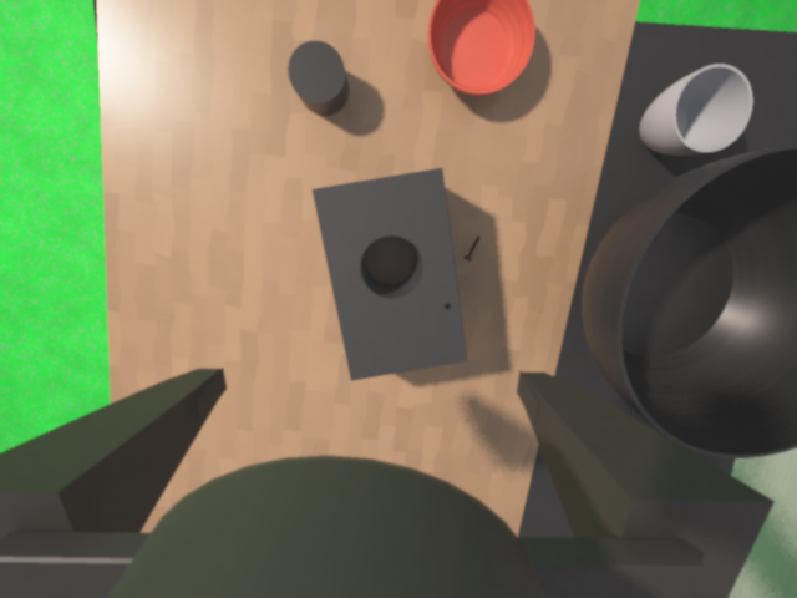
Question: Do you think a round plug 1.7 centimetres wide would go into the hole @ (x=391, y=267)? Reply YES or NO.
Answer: YES

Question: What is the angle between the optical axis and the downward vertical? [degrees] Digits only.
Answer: 12

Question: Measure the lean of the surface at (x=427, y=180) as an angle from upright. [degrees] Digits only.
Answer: 90

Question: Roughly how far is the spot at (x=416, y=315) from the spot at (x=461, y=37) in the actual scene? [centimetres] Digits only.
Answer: 18.6

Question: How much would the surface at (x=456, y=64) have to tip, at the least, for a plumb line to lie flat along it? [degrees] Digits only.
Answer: 90

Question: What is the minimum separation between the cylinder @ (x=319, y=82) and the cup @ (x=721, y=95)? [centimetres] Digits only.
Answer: 20.0

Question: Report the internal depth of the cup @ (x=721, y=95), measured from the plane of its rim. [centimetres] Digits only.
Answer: 3.9

